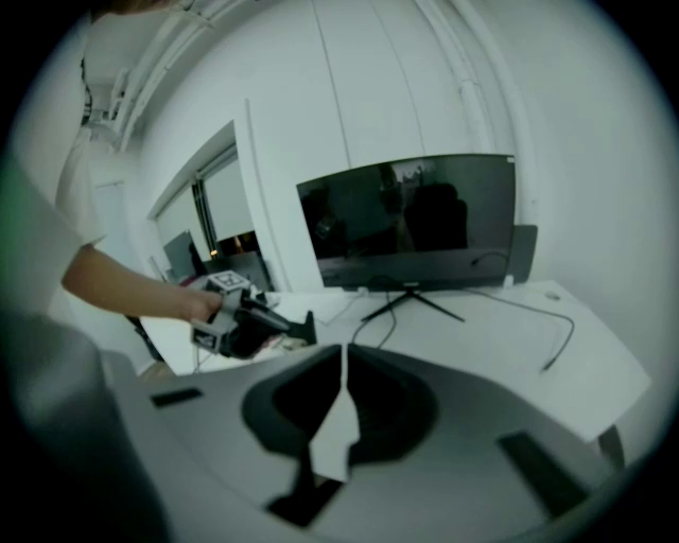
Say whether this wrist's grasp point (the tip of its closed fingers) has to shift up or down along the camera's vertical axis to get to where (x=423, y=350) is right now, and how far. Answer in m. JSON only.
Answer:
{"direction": "down", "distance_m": 0.163}

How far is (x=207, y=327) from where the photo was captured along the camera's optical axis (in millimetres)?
190

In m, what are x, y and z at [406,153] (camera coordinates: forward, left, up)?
(0.522, -0.242, 0.440)

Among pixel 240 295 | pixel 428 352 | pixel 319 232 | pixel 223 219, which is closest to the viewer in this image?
pixel 240 295

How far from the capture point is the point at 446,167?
12.36 inches

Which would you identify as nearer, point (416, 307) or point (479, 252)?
point (479, 252)

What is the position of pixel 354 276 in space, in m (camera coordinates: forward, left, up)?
(0.526, -0.035, -0.031)

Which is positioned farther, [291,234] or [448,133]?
[291,234]

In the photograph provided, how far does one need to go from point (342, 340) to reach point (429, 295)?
0.365m

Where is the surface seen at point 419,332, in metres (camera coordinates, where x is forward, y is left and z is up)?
(0.420, -0.218, -0.190)

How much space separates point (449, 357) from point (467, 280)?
0.239 meters

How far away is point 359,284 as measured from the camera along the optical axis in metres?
0.537

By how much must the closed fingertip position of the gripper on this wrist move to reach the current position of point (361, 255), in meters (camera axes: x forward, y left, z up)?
(0.378, -0.059, 0.089)

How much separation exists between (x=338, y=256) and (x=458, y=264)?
0.365 meters

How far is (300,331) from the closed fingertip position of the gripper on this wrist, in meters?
0.236

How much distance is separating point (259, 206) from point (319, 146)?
1.367ft

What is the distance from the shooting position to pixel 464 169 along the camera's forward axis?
30.1 cm

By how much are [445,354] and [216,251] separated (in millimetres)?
1693

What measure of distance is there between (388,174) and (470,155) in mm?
214

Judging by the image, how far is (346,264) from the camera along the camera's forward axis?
1.689 ft

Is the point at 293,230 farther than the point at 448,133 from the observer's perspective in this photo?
Yes

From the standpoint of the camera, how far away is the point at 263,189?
0.721 metres

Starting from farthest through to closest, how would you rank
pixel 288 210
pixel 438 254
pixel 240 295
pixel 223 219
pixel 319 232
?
pixel 223 219 → pixel 288 210 → pixel 319 232 → pixel 438 254 → pixel 240 295

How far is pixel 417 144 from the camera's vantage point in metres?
0.498

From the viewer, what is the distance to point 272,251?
0.819 meters

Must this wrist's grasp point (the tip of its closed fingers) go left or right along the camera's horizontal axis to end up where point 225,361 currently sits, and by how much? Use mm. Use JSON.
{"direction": "left", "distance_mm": 393}

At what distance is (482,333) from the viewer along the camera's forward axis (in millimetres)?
348
